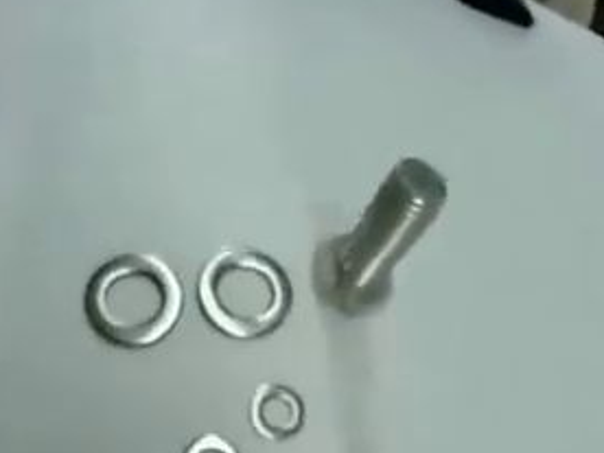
I want to know how far the surface at x=370, y=412 is from the camera. Report lengths in cm. Round it. Format: JSON
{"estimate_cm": 16}
How much distance separates the camera from the surface at x=93, y=88 in cm? Round it. Format: JSON
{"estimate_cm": 21}
Find the depth of the surface at x=320, y=303. Report lengths in cm. Round it. Format: JSON
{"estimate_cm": 18}
Report the depth value at the surface at x=178, y=449. Report lengths in cm. Round it. Format: JSON
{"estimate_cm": 13}
